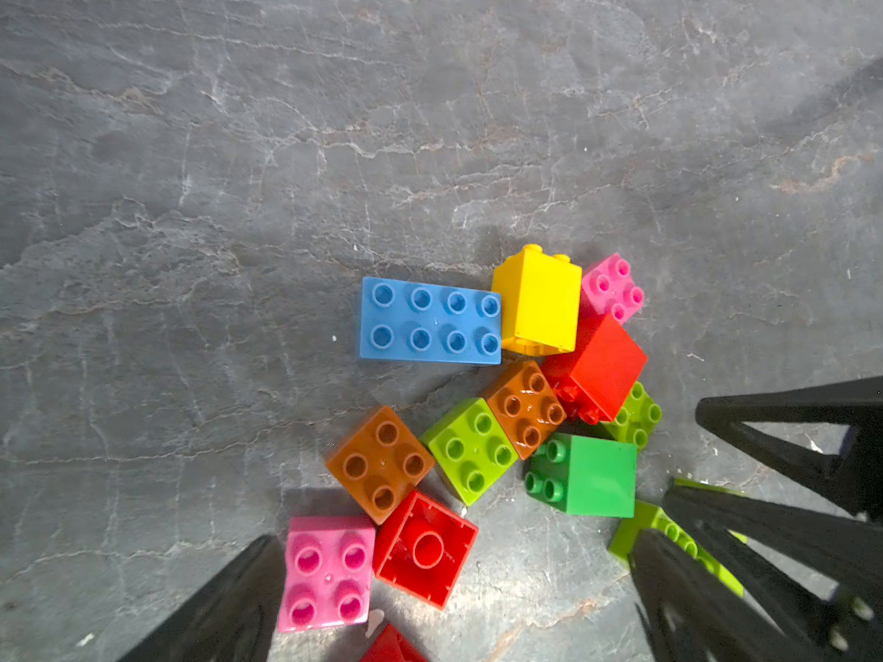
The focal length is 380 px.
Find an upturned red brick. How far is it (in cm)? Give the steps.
Position in the image: (425, 549)
Edges: (381, 527), (462, 566)
Apparent size = √((462 − 381)² + (566 − 527)²) = 90 px
Real size ≈ 3.6 cm
Distance from the camera = focal length × real size ÷ apparent size = 380 × 3.6 ÷ 90 = 15.2 cm
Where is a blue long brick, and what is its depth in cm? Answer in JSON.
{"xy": [430, 320], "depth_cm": 16.3}
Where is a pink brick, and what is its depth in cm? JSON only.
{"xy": [326, 572], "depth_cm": 13.9}
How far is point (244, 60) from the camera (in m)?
0.165
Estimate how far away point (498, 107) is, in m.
0.211
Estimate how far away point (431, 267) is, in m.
0.187
